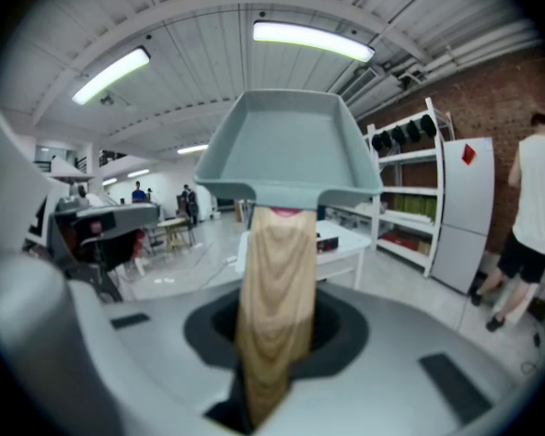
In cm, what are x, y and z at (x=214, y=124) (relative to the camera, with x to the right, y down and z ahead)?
(-155.1, -239.4, 300.1)

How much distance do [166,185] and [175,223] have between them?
14.578 feet

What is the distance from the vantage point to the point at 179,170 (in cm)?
538.1

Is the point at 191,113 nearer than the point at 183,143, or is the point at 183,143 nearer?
the point at 191,113

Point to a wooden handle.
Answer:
(275, 290)

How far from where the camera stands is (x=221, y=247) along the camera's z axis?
301.3 centimetres

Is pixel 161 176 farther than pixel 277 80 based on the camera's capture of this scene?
Yes

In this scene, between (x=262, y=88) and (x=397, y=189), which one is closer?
(x=397, y=189)

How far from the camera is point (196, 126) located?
2.900 metres

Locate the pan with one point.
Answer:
[284,152]

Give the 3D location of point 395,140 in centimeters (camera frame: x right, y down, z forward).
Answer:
(152.9, -94.4, 119.6)

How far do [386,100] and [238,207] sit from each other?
5.061 metres

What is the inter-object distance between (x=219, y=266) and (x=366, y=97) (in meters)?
3.792

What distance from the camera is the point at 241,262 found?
28.62 inches

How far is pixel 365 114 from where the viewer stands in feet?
6.690

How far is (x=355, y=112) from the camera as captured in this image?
2096mm

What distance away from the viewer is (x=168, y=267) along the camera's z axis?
2.178m

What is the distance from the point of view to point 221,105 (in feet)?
6.768

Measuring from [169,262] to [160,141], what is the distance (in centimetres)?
351.9
